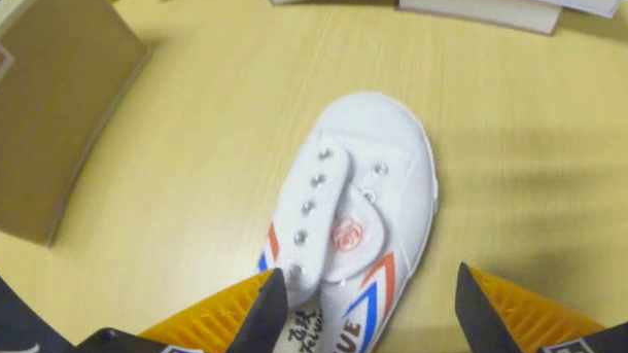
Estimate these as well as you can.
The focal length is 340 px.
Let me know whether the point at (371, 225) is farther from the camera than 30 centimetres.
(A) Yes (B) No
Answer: (B) No
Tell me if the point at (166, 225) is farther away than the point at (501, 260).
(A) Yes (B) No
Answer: (A) Yes
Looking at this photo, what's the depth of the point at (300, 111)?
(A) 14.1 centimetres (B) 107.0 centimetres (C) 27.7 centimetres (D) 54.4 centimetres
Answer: (C) 27.7 centimetres
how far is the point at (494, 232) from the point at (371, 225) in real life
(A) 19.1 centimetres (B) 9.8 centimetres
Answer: (B) 9.8 centimetres
